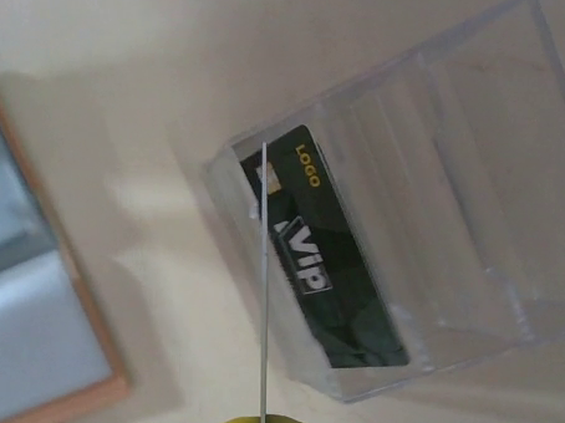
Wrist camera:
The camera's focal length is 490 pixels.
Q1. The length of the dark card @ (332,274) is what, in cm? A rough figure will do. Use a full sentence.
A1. The longest measurement of the dark card @ (332,274) is around 9 centimetres.

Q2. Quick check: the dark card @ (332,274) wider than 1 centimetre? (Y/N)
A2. Y.

